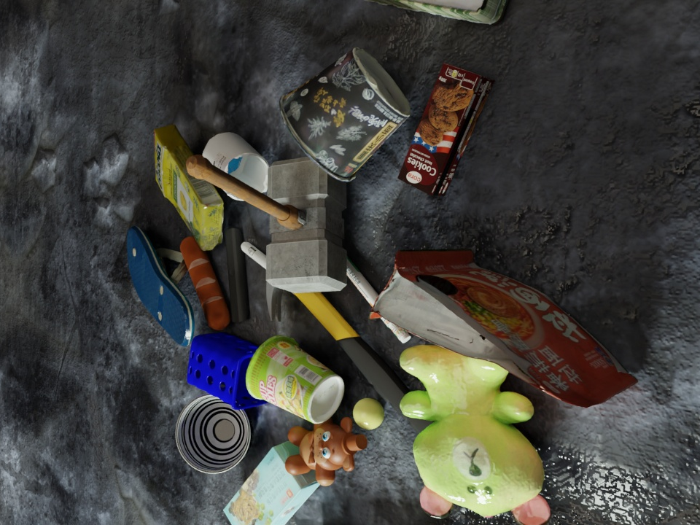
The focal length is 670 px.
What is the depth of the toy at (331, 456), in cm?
89.3
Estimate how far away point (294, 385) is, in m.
0.861
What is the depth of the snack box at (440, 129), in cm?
77.6
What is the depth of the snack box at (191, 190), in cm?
106.6
